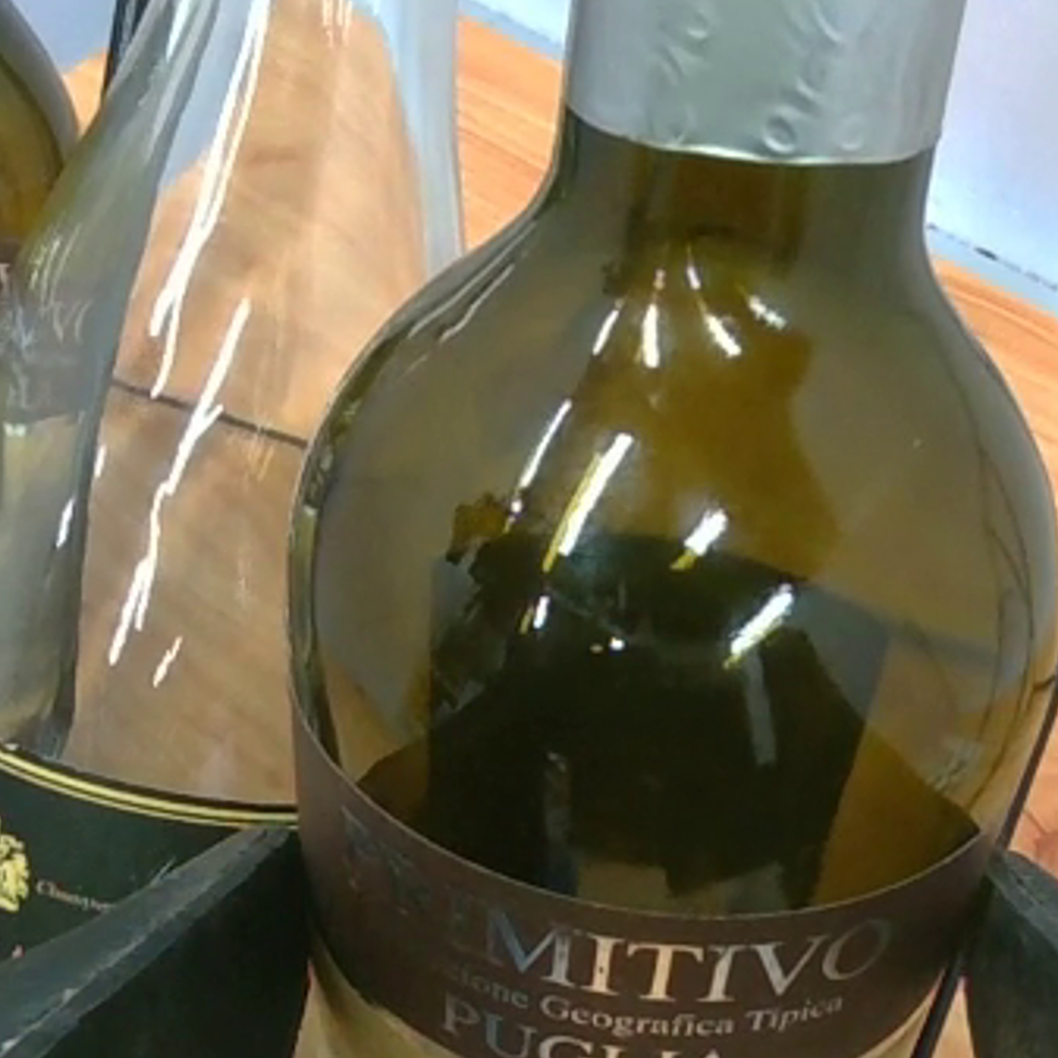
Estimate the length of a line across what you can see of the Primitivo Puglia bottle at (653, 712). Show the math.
Actual span ≈ 6.3 cm
Edge pixels: (299, 712), (1037, 712)
Apparent span = 1037 - 299 = 738 px
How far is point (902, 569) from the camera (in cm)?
10.2
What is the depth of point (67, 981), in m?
0.099
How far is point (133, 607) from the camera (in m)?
0.183
